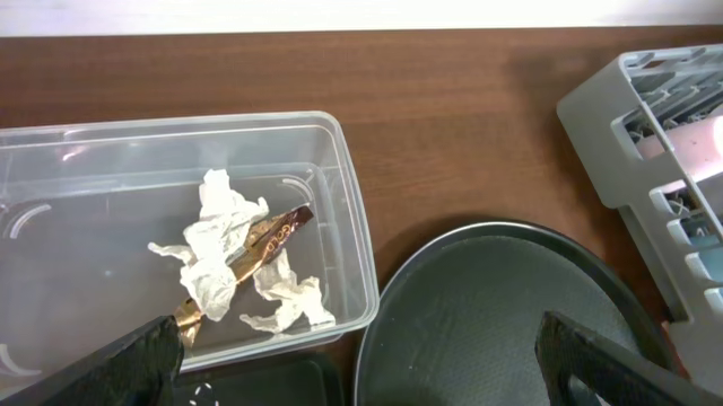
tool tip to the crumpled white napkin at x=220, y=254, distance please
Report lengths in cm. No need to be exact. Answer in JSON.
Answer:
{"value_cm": 26}
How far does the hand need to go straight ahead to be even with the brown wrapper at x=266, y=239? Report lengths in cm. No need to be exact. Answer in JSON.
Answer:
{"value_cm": 23}
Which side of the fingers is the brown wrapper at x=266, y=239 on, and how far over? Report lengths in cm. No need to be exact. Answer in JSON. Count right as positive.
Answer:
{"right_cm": -9}
